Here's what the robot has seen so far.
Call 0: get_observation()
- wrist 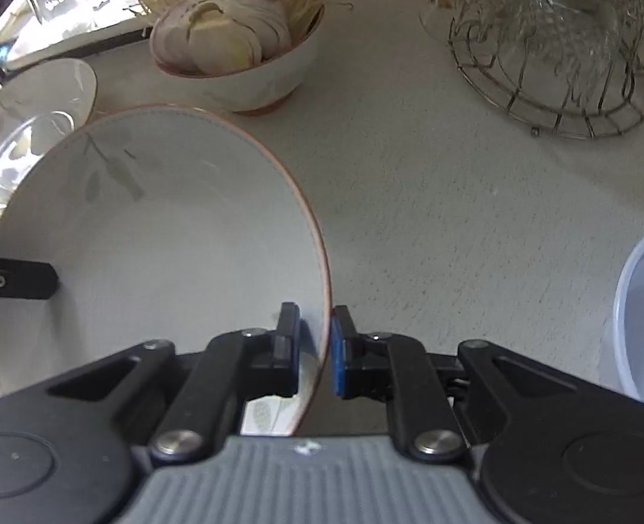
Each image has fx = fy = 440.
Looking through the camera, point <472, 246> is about 23.1 centimeters away.
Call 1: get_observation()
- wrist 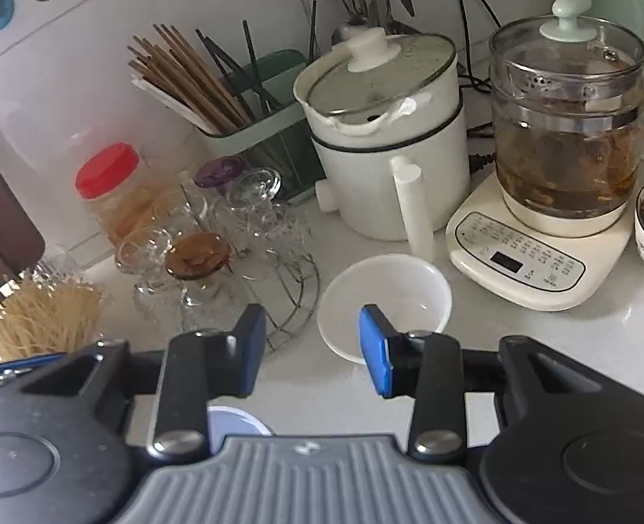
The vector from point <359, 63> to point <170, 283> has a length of 28.2 centimeters.
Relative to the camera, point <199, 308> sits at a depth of 38.7 centimeters.
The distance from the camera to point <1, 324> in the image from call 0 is 16.6 centimeters.
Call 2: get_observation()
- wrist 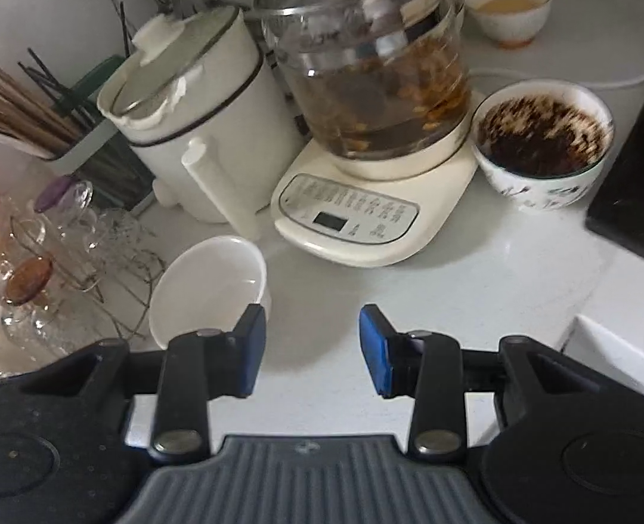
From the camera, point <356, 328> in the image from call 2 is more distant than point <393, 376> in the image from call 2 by 25.1 centimeters.
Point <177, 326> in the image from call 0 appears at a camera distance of 18.6 centimeters.
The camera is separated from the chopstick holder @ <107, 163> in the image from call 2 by 49.5 centimeters.
